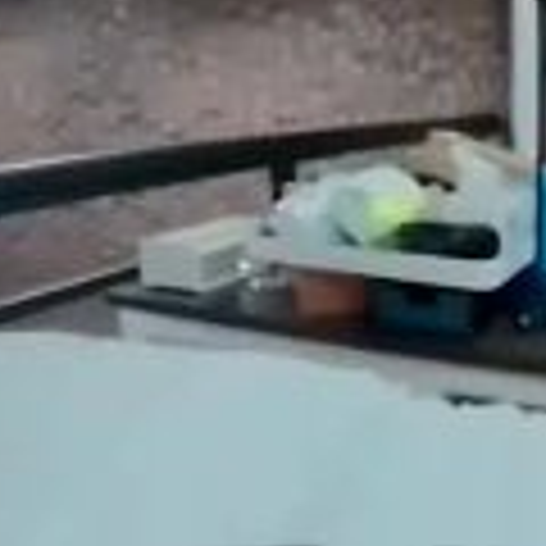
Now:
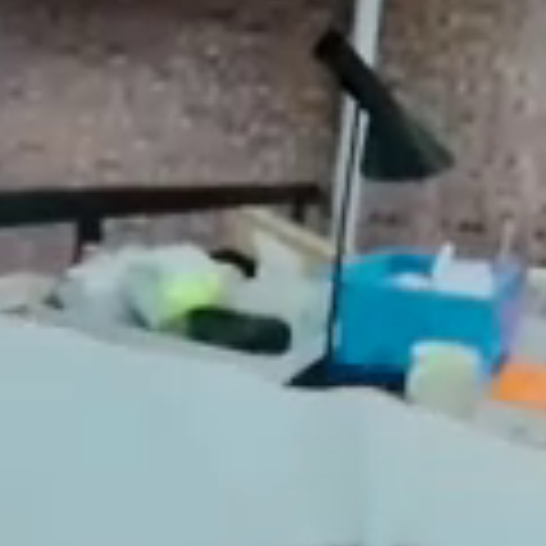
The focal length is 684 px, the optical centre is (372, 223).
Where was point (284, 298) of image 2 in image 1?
[489, 206]
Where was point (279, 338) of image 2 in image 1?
[489, 244]
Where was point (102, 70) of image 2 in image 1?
[269, 29]
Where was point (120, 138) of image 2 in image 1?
[295, 92]
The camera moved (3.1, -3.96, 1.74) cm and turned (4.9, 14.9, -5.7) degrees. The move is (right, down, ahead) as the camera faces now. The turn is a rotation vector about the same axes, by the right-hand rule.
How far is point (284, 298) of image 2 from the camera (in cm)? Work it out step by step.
In image 1: (489, 206)
Lens distortion: small
Corrected for the turn = (489, 206) rotated by (-4.9, -14.9, 5.7) degrees = (308, 267)
Disparity in y = 267 - 298 = -31 px
Pixels from centre = 267 - 223 = 44 px
Depth = (focal length × move down - pixels from centre × move ahead) / disparity = (684 × (-3.96) - 44 × 1.74) / (-31) = (-2708.64 - 76.56) / (-31) = -2785.2 / (-31) = 89.8 cm
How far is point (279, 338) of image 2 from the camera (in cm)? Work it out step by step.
In image 1: (489, 244)
Lens distortion: small
Corrected for the turn = (489, 244) rotated by (-4.9, -14.9, 5.7) degrees = (305, 305)
Disparity in y = 305 - 338 = -33 px
Pixels from centre = 305 - 223 = 82 px
Depth = (focal length × move down - pixels from centre × move ahead) / disparity = (684 × (-3.96) - 82 × 1.74) / (-33) = (-2708.64 - 142.68) / (-33) = -2851.32 / (-33) = 86.4 cm
